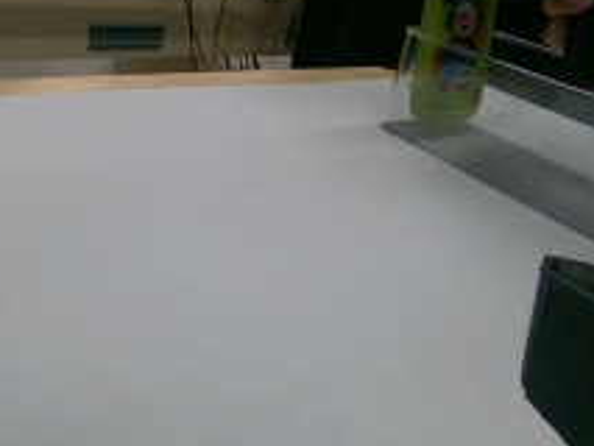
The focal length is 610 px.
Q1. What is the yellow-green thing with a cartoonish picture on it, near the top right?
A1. A container, possibly a bottle

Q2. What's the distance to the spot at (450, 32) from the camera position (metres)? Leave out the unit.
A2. 0.458

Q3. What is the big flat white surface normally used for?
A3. It is a tabletop, normally used for putting things on and working at.

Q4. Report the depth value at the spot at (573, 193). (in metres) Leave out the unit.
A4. 0.389

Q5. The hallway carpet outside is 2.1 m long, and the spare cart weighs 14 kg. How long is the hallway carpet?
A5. The hallway carpet is 2.1 m long.

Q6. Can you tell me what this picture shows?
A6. A mostly bare white tabletop with a yellow-green container and a clear, ridged grey-bottomed holder at the upper right, a dark gripper part at the right edge, and cables in the background.

